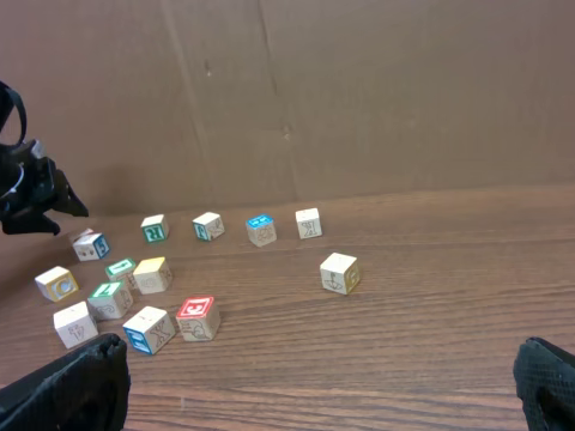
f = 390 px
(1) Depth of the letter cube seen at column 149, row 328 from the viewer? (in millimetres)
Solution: 360
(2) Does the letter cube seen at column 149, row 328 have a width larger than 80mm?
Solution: no
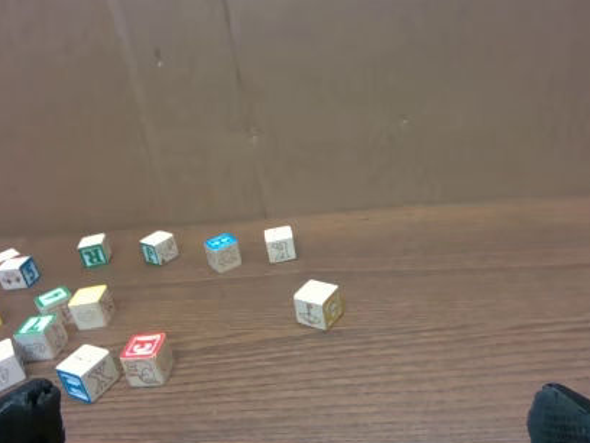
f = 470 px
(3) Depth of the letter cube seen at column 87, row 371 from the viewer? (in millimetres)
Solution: 360
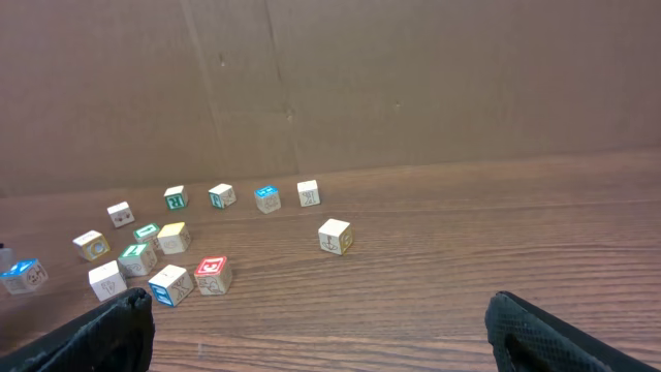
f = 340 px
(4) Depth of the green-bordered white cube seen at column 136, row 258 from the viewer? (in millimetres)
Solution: 417
